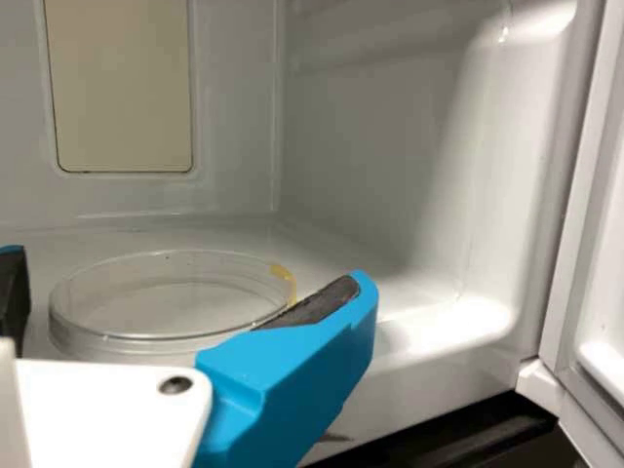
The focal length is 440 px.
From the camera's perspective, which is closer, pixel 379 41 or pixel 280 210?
pixel 379 41

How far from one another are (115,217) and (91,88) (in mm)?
93

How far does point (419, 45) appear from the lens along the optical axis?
23.1 cm

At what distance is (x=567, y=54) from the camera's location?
0.160m

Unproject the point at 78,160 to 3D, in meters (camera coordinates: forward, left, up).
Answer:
(0.317, 0.167, 0.052)

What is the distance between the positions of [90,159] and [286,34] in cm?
17.7

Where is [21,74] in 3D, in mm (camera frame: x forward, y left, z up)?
(291, 191, 105)

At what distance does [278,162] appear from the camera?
373 mm

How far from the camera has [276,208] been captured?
0.380m

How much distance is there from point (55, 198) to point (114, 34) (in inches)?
4.83

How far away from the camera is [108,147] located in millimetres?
322

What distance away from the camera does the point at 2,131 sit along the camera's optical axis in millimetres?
295

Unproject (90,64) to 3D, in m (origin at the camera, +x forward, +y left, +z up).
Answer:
(0.304, 0.152, 0.116)

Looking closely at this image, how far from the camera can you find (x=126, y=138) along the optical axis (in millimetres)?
326

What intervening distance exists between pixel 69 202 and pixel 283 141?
16.8cm

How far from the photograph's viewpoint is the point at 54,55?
295 mm

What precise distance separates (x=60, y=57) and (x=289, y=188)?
0.607 ft

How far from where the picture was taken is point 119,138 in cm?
32.4
